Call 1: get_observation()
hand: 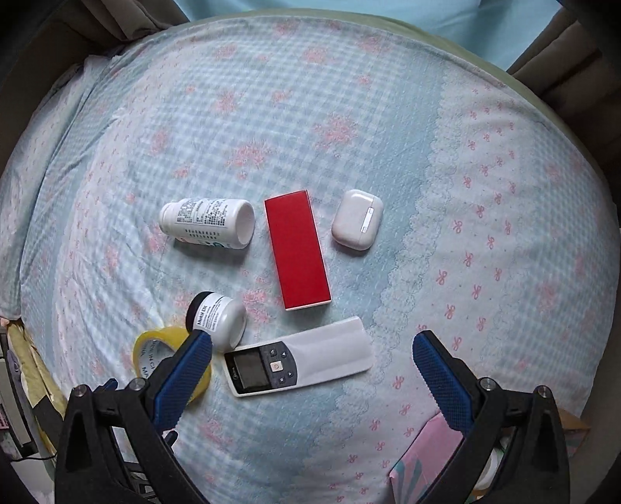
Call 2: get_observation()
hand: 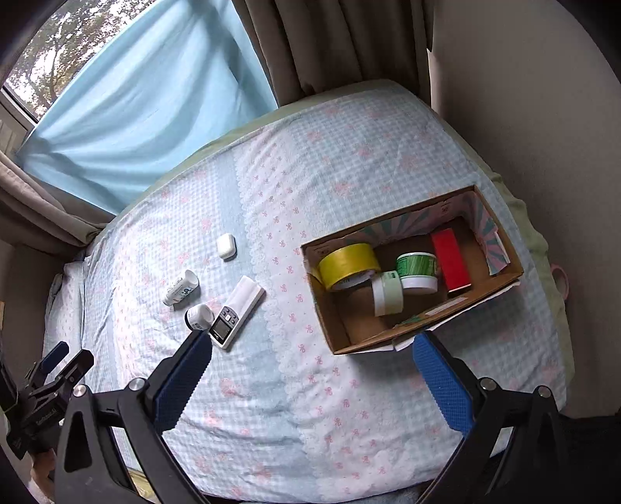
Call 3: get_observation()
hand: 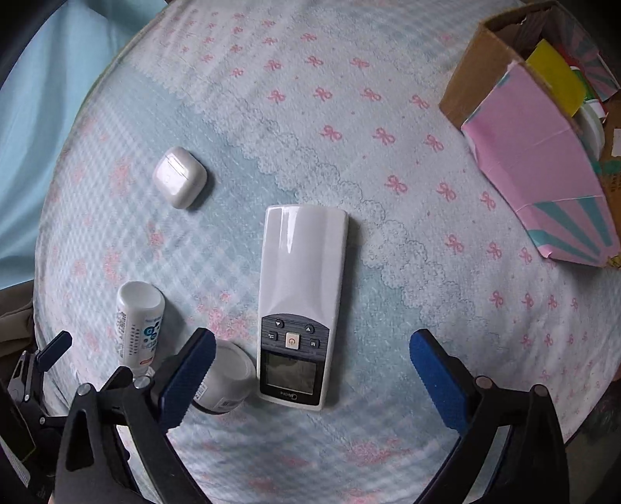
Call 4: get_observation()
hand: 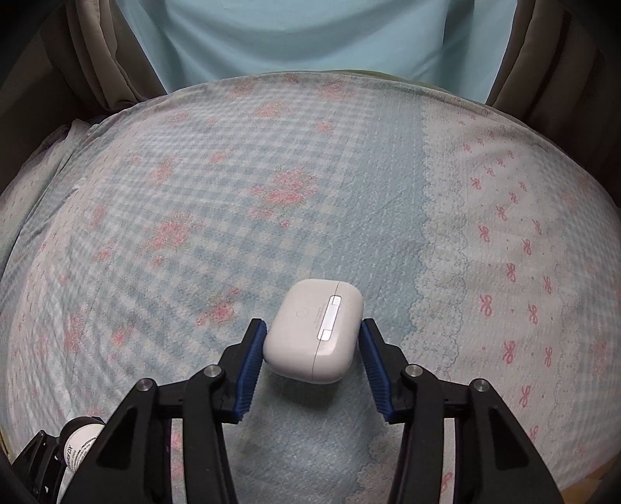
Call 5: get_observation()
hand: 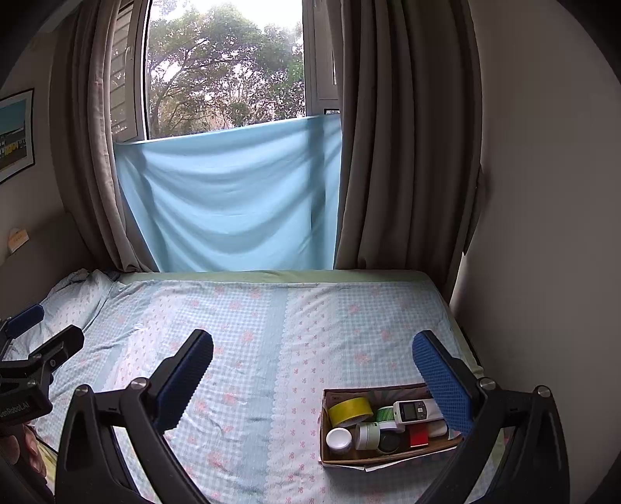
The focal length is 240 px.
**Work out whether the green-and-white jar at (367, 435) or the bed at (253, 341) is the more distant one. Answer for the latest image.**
bed

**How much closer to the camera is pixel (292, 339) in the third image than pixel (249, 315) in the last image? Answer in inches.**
25.3

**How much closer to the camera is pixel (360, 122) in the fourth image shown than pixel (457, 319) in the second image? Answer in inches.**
4.6

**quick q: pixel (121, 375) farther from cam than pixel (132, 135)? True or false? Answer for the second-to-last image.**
false

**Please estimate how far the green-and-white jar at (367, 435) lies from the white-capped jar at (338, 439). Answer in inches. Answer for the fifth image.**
2.9

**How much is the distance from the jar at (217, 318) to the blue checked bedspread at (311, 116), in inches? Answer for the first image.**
9.8

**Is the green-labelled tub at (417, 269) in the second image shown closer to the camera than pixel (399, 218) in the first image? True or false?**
false

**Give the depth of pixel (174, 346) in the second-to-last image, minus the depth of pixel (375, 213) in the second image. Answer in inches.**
-12.5

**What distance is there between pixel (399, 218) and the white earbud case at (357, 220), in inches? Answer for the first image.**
2.0

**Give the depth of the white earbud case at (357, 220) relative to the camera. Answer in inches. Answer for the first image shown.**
8.8

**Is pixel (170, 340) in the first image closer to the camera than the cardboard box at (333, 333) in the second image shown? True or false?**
true

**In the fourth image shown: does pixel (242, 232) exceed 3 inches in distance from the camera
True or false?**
true

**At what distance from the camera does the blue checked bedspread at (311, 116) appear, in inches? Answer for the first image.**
9.9

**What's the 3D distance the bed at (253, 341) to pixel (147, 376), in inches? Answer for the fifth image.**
14.9

